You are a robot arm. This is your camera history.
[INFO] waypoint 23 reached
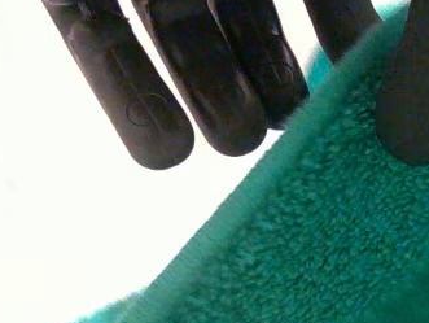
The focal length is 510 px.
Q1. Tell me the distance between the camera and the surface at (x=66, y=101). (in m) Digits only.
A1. 0.528

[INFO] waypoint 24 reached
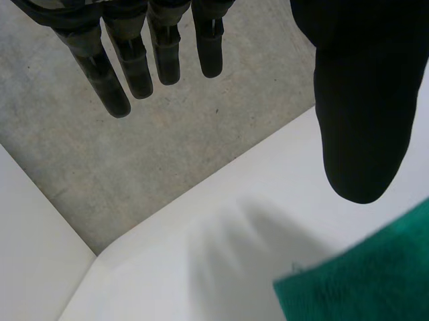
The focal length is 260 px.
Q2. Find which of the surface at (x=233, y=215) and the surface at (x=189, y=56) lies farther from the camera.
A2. surface at (x=189, y=56)

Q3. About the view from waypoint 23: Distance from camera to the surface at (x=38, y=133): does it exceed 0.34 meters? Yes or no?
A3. yes

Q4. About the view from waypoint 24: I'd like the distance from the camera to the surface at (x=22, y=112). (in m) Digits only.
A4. 0.470

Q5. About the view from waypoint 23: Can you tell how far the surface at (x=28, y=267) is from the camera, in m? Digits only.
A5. 0.521

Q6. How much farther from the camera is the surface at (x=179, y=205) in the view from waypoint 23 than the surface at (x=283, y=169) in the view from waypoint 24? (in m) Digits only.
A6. 0.140

